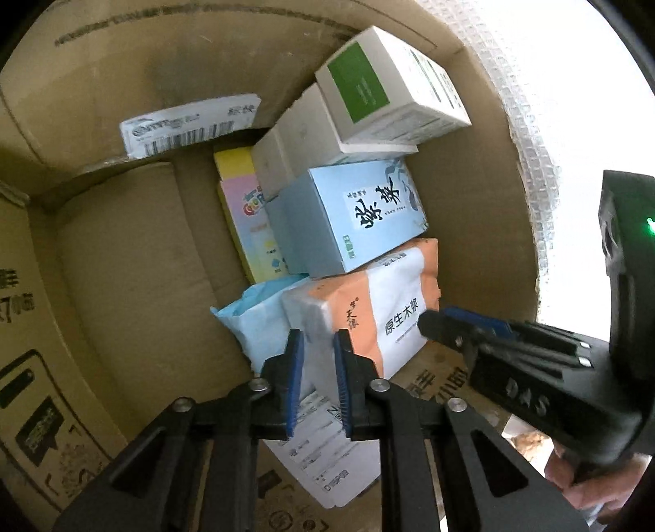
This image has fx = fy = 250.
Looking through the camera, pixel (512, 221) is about 158 millimeters away.
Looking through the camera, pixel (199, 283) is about 201 millimeters away.
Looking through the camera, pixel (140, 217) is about 169 millimeters away.
